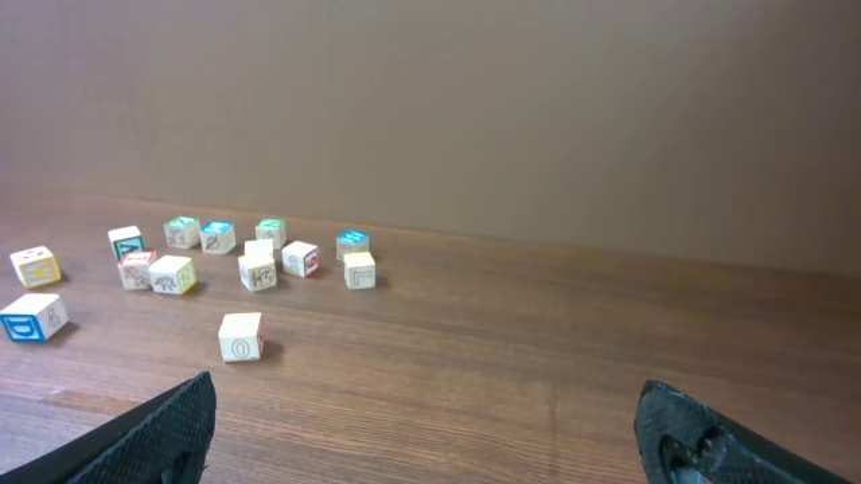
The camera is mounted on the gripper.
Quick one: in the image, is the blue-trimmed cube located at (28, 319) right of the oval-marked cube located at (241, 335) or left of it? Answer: left
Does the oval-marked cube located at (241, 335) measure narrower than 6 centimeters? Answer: yes
